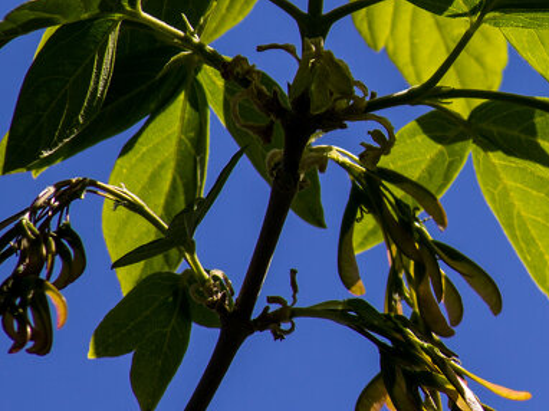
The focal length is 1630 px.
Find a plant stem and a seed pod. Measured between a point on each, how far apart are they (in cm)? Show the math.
Plant stem: at (234, 318), depth ≈ 39.7 cm
Seed pod: at (349, 243), depth ≈ 40.1 cm
Difference across the image ≈ 3.3 cm
Depth difference = 40.1 - 39.7 = 0.4 cm
Distance = sqrt(difference across the image^2 + depth difference^2) = sqrt(3.3^2 + 0.4^2) = 3.3 cm
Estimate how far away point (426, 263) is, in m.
0.390
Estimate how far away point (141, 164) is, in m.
0.458
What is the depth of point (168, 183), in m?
0.461
